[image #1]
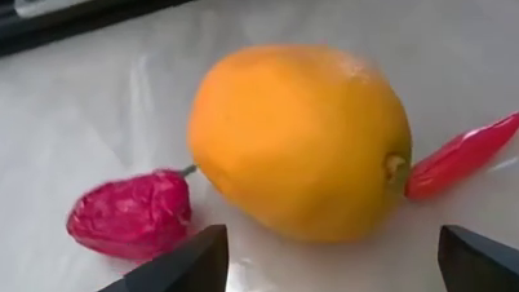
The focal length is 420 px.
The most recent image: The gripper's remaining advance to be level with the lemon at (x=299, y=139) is 0.5 centimeters.
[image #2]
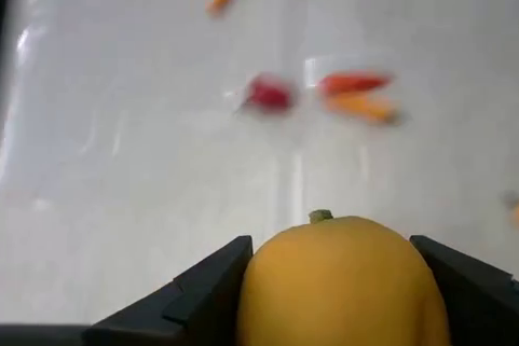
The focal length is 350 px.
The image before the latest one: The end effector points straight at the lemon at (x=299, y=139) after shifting 1.0 centimeters left and 2.8 centimeters up.
